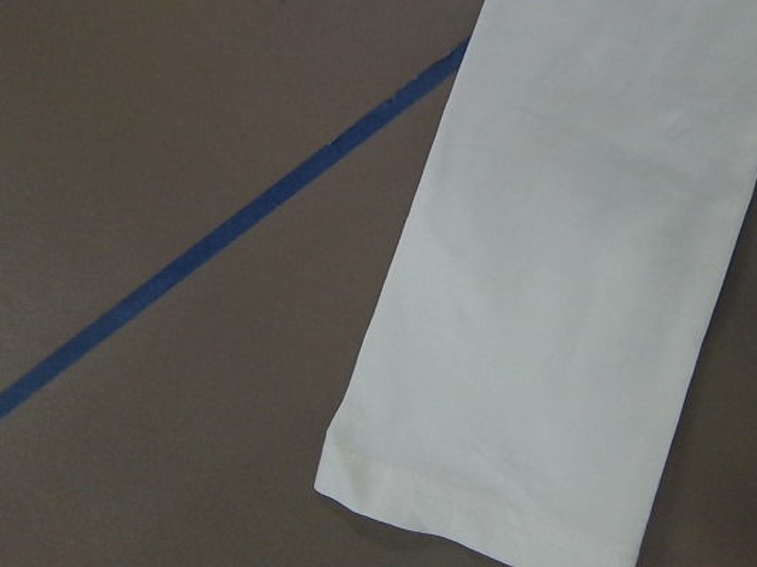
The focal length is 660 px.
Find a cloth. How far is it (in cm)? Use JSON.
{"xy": [503, 425], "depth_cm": 24.6}
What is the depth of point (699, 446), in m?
0.235
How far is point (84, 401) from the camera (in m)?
0.272
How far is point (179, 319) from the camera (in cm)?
27.5
